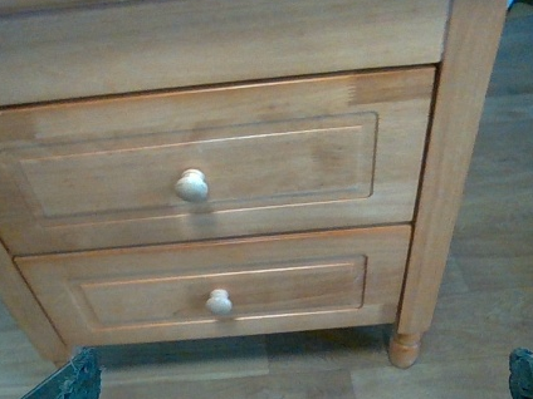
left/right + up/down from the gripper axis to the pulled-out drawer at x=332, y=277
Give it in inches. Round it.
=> 3 inches right, 8 inches down
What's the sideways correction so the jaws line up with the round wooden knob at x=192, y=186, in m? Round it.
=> 0.06 meters left
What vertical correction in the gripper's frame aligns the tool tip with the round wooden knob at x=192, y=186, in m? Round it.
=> 0.08 meters down
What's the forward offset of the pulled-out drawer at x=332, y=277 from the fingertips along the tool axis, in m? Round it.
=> around 0.34 meters
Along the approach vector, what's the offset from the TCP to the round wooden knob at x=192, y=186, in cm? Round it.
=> around 29 centimeters
